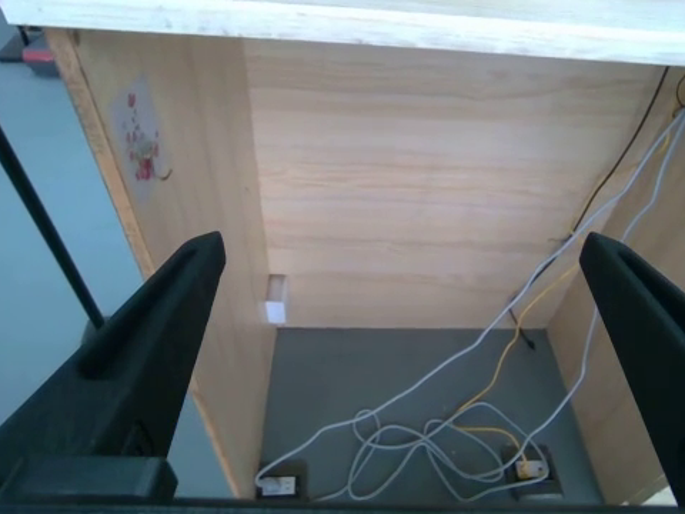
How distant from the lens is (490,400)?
1.145m

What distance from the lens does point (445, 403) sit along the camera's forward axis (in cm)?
113.8

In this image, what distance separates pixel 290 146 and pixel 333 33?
0.632m

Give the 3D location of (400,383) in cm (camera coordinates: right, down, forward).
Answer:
(14.0, 30.7, 116.9)

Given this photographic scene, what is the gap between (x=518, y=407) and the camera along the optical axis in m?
1.137

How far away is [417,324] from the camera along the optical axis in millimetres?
1262

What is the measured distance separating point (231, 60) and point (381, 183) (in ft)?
1.187

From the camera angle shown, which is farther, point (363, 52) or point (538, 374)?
point (538, 374)

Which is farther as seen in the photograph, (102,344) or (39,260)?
(39,260)

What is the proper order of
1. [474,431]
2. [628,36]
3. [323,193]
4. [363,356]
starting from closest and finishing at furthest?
[628,36] < [323,193] < [474,431] < [363,356]

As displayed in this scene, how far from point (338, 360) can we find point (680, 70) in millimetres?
899

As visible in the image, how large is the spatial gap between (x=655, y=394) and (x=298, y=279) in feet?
3.453

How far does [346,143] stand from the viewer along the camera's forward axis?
893 millimetres

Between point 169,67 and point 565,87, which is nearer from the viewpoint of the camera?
point 169,67

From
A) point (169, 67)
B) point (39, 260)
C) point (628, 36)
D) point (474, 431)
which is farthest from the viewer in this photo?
point (39, 260)

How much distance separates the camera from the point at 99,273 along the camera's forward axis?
1.403m

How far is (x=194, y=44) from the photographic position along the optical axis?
0.540 meters

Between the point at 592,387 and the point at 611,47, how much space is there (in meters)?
0.982

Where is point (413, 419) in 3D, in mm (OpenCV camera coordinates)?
(163, 374, 1112)

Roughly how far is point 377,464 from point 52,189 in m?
1.309

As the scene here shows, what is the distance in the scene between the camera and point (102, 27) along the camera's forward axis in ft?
0.918

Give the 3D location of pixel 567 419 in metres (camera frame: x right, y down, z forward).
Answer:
(0.532, 0.384, 1.123)

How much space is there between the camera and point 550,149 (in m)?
0.902
